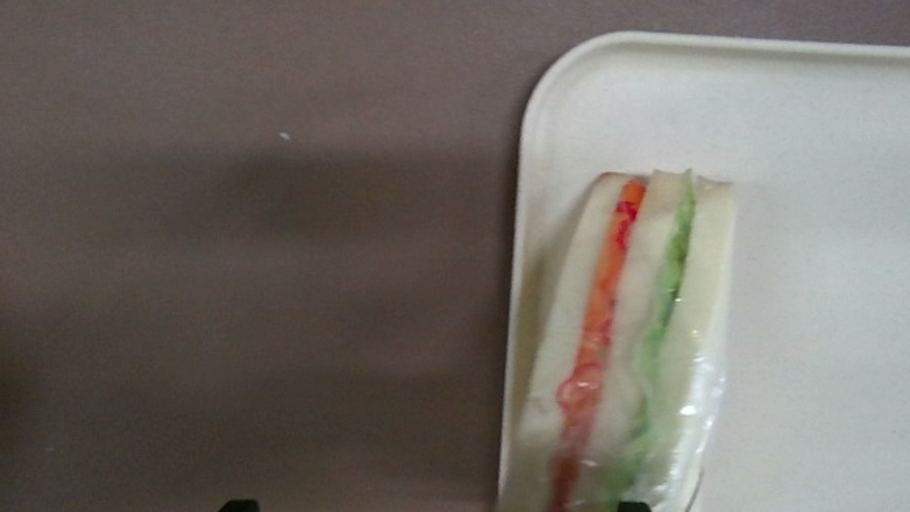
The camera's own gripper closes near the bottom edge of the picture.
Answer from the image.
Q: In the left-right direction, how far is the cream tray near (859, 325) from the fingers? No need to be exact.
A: Right 16 centimetres
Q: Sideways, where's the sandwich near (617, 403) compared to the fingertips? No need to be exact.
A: Right 5 centimetres
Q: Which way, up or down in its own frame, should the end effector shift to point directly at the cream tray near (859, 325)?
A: Up
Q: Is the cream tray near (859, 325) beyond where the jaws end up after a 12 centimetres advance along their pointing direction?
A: No
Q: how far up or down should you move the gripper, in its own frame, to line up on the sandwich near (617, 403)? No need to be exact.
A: Up 3 centimetres
